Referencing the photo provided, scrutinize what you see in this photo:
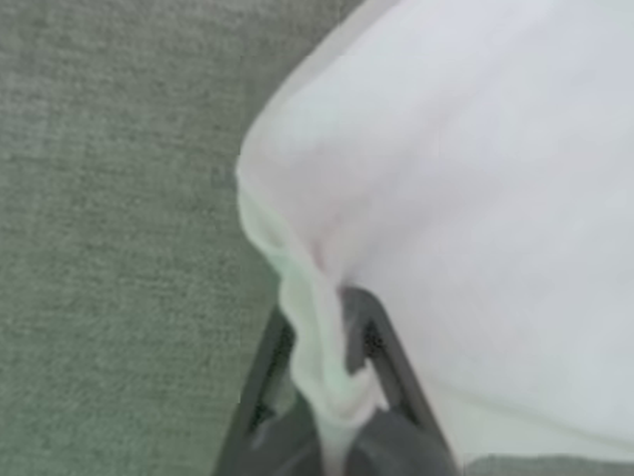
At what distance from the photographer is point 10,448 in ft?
0.402

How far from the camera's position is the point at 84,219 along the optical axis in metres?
0.118

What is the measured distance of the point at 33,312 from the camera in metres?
0.119

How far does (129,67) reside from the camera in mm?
115

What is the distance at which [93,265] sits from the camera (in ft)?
0.391

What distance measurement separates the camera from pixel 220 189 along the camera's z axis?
119mm

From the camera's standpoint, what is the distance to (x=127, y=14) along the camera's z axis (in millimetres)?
114

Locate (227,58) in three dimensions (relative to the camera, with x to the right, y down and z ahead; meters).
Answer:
(-0.014, -0.028, 0.116)

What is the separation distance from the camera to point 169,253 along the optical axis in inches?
4.73

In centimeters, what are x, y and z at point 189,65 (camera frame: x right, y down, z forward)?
(-2.0, -2.7, 11.6)

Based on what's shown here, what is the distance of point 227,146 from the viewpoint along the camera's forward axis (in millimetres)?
118

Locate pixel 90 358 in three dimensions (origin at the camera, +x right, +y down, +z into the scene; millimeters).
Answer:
(-36, 19, 122)
